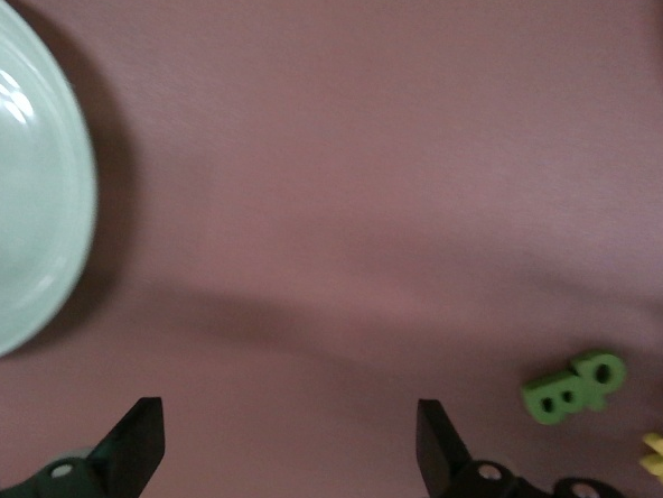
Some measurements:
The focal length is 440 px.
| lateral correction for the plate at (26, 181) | left |
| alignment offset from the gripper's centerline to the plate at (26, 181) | left 0.14 meters, then up 0.10 meters |
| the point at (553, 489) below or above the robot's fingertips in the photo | below |
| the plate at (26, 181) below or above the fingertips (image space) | above |
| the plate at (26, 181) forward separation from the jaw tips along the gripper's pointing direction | 0.07 meters |
